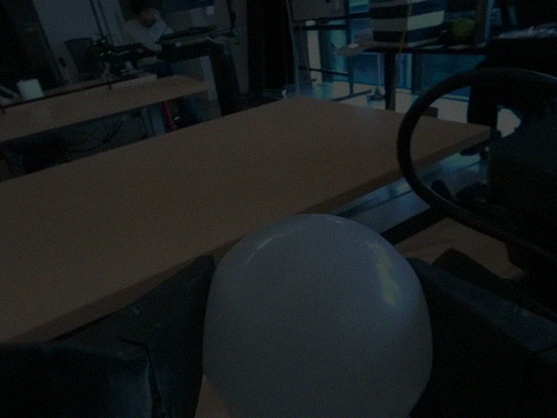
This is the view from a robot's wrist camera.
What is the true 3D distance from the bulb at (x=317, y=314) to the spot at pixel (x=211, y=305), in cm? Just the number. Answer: 2.6
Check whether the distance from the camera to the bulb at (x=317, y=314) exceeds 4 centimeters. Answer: Yes.
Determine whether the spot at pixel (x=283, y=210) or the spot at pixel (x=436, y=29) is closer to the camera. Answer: spot at pixel (x=283, y=210)
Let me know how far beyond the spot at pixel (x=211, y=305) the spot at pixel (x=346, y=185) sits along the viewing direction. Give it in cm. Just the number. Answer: 58.0
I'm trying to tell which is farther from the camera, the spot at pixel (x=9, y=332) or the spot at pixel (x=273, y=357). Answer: spot at pixel (x=9, y=332)
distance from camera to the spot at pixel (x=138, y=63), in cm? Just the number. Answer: 288.5
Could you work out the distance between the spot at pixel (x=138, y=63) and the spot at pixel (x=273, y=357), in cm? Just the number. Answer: 322.7
